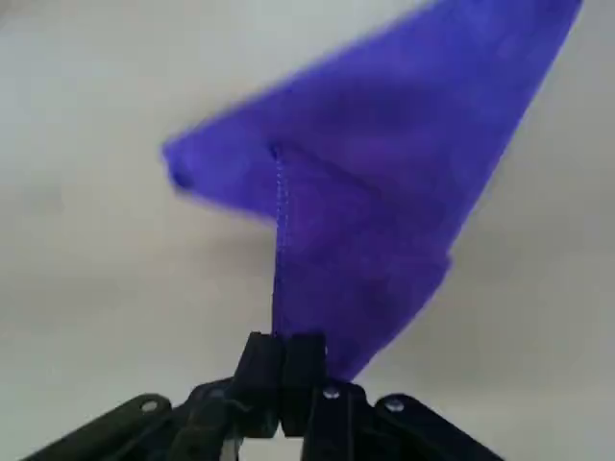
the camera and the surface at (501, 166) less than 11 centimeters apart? no
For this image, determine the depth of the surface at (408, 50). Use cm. about 20.6 centimeters
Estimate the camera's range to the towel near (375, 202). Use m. about 0.254 meters
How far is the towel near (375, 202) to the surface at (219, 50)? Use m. about 0.136 meters
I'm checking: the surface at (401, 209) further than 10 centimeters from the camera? yes
